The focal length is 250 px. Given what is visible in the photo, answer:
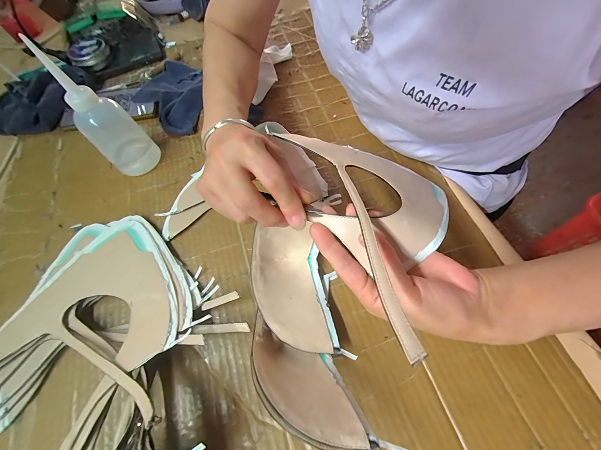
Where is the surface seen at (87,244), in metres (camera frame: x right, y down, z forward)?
(-0.265, 0.025, 0.316)

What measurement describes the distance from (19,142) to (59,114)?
76mm

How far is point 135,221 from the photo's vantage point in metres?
0.332

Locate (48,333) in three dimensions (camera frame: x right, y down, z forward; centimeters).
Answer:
(-26.6, 11.5, 26.9)

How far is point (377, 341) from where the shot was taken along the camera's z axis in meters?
0.266

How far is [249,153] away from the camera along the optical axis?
0.194 meters

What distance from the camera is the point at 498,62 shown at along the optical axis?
16.8 cm

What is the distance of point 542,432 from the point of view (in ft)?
0.732

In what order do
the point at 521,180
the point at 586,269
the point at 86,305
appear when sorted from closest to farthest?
the point at 586,269 → the point at 86,305 → the point at 521,180

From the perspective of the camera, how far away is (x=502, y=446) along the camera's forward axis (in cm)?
22.3

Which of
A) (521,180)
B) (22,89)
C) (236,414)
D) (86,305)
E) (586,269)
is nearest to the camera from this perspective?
(586,269)

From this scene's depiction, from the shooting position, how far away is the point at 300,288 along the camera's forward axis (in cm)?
27.7

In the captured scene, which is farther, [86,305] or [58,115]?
[58,115]

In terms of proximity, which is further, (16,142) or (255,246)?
(16,142)

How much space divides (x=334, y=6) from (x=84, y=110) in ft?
0.981

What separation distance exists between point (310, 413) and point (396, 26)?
29.1 cm

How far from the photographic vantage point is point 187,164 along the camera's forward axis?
38.4cm

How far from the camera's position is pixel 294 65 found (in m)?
0.475

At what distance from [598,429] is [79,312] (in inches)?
20.26

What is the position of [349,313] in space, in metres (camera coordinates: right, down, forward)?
(0.054, 0.097, 0.281)

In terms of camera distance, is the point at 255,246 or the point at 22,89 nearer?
the point at 255,246

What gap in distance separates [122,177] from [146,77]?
0.219 metres

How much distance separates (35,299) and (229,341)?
0.729ft
